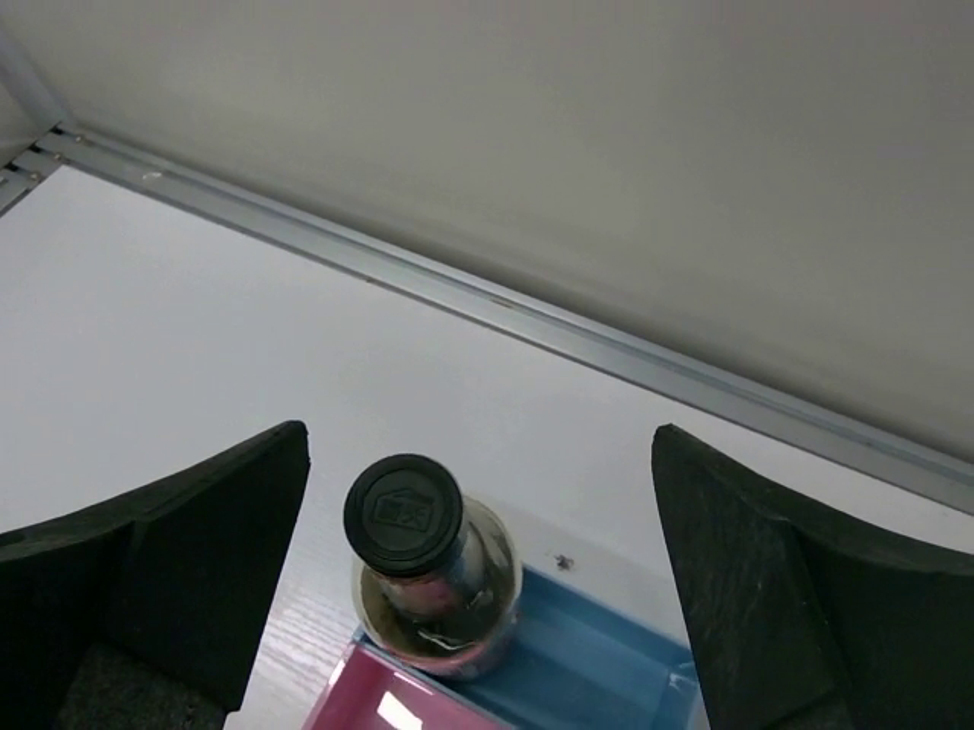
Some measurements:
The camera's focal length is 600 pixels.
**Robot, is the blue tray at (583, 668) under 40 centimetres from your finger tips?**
yes

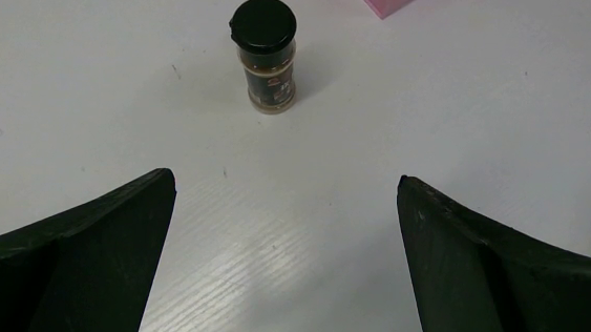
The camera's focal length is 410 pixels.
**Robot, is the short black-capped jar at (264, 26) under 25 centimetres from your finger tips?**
yes

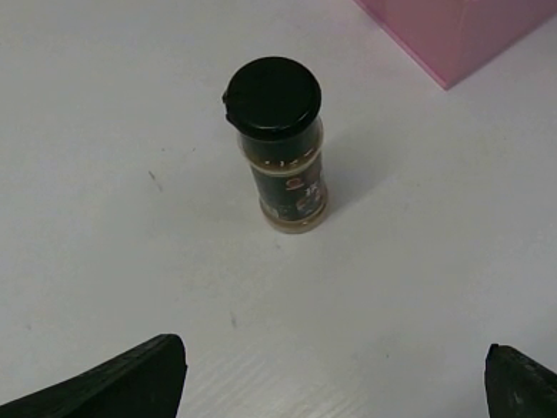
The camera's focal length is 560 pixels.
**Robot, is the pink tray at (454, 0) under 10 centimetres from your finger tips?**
no

